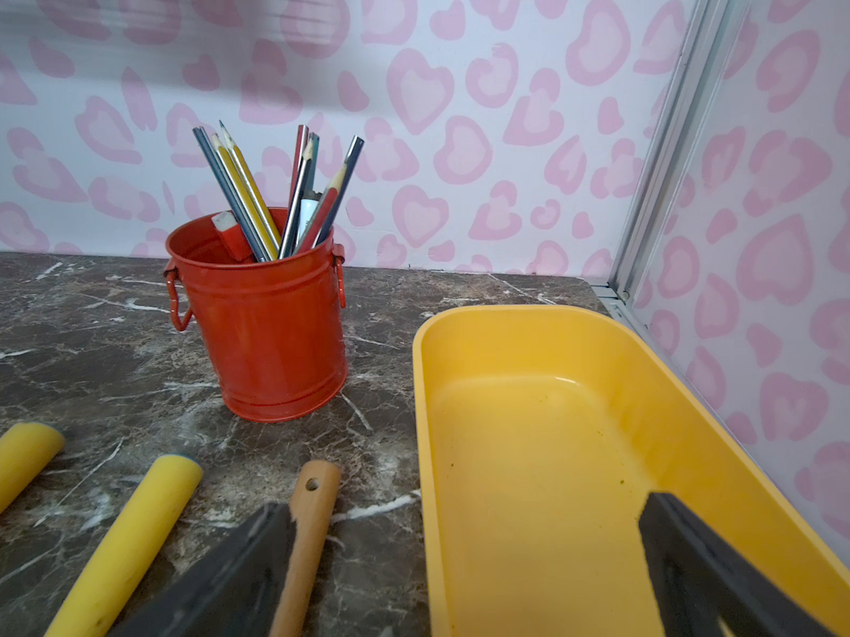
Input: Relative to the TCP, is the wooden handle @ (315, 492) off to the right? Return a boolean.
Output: false
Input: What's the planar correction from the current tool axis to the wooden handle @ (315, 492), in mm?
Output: Shift 81 mm to the left and 72 mm down.
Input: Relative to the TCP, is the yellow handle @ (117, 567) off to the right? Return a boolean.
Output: false
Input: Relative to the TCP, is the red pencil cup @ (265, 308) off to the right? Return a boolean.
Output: false
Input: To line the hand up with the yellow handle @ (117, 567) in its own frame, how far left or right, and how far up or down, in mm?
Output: The sideways and vertical offset from the gripper's axis to the yellow handle @ (117, 567) is 161 mm to the left and 79 mm down.
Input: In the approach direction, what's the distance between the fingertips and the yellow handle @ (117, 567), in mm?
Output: The yellow handle @ (117, 567) is 35 mm ahead.
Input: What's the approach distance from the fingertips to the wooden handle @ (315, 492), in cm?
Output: Roughly 6.8 cm.
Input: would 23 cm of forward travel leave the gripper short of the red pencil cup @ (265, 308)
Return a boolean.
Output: false
